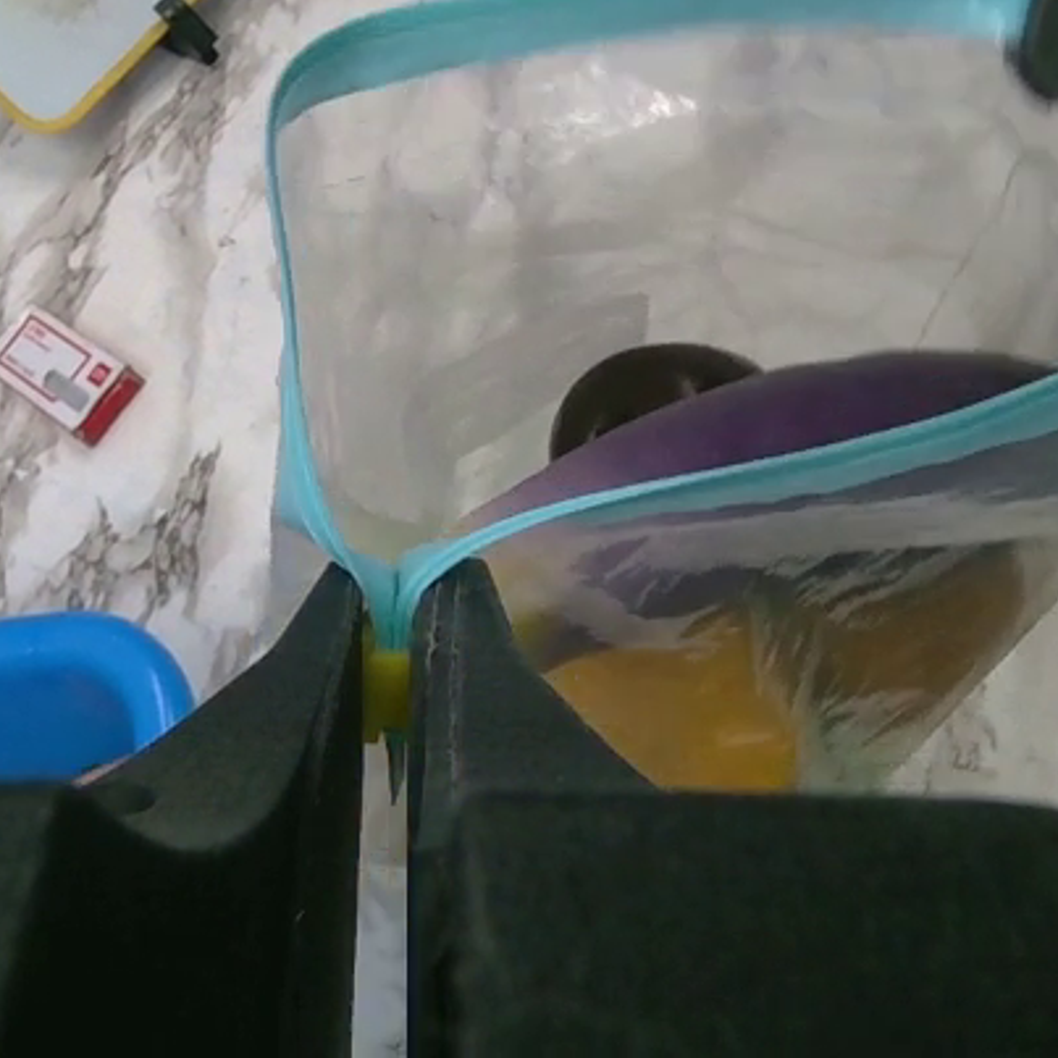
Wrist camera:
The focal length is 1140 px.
Operator: Could you tell me the width of the small red-and-white box? No need to be exact.
Robot: Roughly 4 centimetres
Operator: Find the depth of the small red-and-white box. No need to be exact.
Robot: Roughly 51 centimetres
